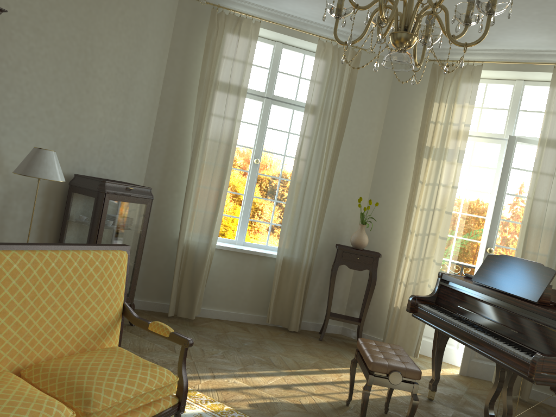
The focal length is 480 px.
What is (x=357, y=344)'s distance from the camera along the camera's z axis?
3.82m

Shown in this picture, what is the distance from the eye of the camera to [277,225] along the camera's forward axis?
6066 mm

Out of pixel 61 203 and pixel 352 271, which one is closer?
pixel 61 203

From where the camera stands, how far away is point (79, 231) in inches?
170

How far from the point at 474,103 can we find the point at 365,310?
2613 mm

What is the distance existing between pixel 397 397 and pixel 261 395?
1309 millimetres

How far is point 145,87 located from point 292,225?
224 cm

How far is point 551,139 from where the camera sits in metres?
4.90

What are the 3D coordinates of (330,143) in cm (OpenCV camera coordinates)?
(61, -77, 563)

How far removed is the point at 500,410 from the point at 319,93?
3741mm

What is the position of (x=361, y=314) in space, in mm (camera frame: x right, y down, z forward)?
(1006, 1266, 5774)

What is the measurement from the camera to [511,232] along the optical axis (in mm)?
5293

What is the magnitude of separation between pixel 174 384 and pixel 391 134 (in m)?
4.37

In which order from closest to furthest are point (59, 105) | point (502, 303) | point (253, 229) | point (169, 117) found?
point (502, 303) → point (59, 105) → point (169, 117) → point (253, 229)

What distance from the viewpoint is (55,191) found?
441 centimetres

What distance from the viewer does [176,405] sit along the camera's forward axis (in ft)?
8.17

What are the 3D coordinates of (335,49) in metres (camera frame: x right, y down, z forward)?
(0.66, -1.84, 5.58)

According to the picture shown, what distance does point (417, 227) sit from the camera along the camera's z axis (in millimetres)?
5478

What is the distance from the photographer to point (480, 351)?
342cm

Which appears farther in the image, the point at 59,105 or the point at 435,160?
the point at 435,160

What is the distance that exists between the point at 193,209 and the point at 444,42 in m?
3.38

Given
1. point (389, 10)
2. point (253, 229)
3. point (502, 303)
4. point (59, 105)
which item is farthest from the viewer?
point (253, 229)

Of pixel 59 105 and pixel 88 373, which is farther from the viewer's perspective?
pixel 59 105
